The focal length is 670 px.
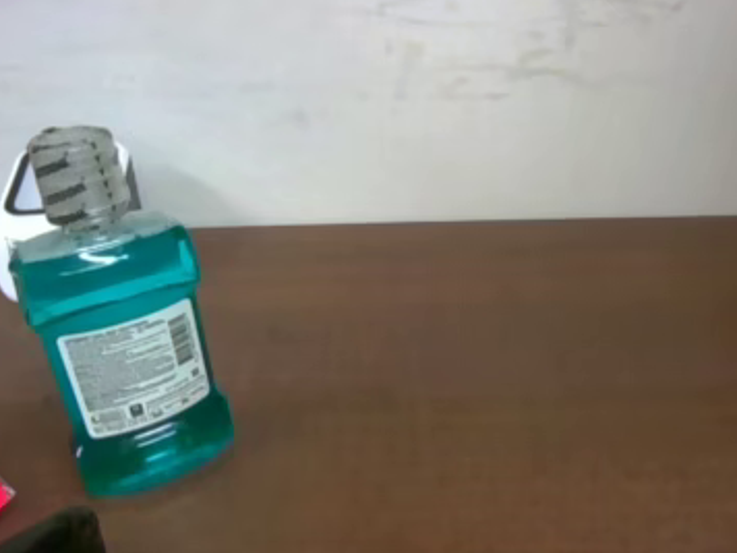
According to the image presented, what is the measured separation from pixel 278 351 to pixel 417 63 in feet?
0.909

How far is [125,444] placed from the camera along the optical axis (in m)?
0.331

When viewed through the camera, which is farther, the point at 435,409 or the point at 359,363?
the point at 359,363

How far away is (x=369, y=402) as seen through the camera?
399mm

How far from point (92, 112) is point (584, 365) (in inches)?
18.37

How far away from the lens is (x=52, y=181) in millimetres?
292

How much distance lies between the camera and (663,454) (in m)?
0.341

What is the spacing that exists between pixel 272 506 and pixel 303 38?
0.389m

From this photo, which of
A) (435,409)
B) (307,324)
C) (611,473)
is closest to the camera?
(611,473)

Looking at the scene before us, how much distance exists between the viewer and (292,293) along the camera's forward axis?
0.528 meters

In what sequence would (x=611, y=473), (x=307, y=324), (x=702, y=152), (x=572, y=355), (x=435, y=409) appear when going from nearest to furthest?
(x=611, y=473) → (x=435, y=409) → (x=572, y=355) → (x=307, y=324) → (x=702, y=152)

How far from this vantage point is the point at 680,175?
602 millimetres

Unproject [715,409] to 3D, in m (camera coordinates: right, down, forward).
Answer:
(0.202, 0.077, 0.371)

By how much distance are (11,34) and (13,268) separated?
14.65 inches

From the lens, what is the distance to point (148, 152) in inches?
24.54

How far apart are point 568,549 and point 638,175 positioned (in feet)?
1.354

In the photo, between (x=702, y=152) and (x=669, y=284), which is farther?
(x=702, y=152)

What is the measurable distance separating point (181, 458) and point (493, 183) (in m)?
0.389

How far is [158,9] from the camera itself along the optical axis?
0.565 metres

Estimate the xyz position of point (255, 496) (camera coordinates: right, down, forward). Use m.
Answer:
(-0.056, 0.110, 0.338)

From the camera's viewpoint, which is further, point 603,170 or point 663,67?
point 603,170

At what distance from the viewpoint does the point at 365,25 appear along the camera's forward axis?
559mm

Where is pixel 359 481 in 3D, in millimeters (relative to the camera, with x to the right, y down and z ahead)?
(-4, 105, 341)
